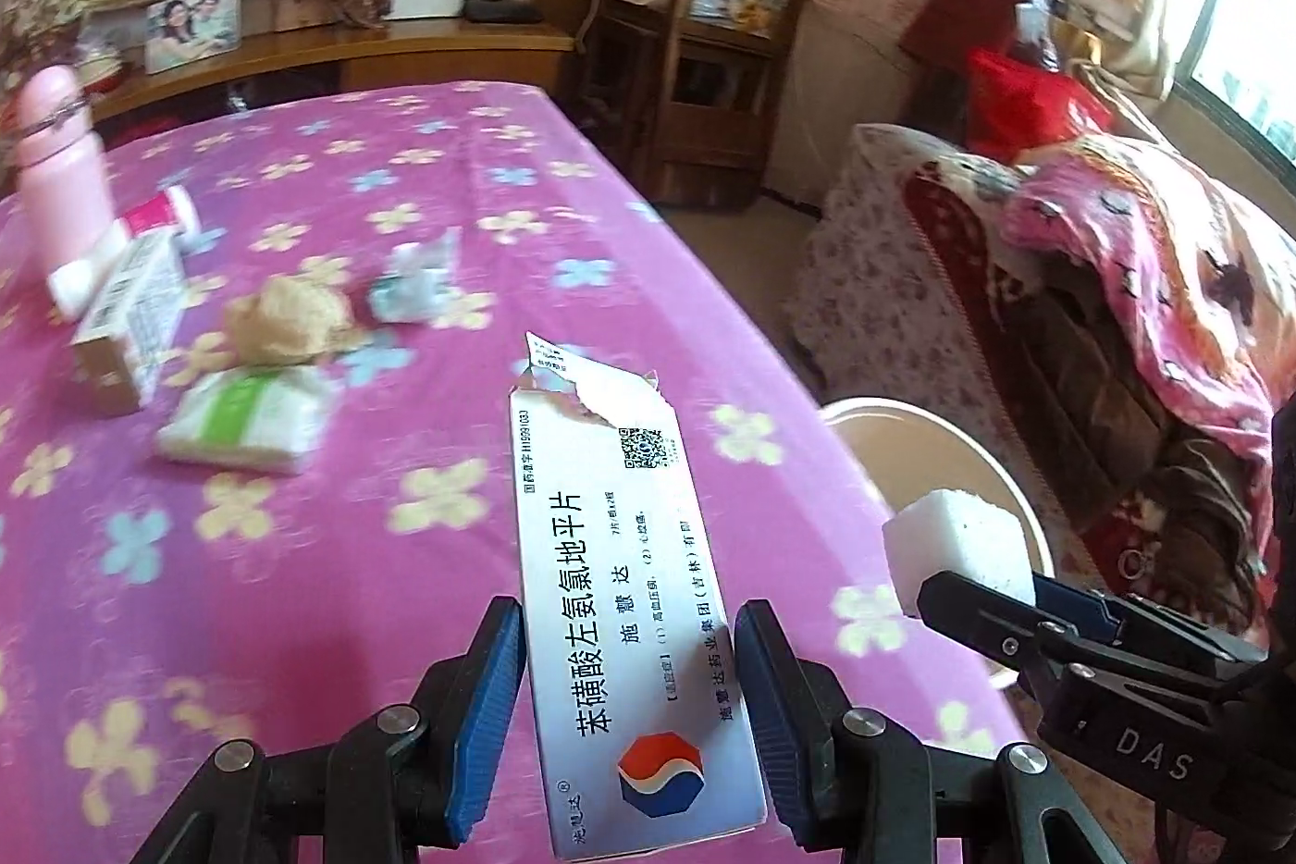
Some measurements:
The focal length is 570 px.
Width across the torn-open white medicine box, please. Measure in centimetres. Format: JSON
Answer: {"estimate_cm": 4.3}
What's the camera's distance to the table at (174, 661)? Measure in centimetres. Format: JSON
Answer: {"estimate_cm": 14.8}
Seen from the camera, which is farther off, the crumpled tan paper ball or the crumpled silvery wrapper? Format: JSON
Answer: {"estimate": "crumpled silvery wrapper"}
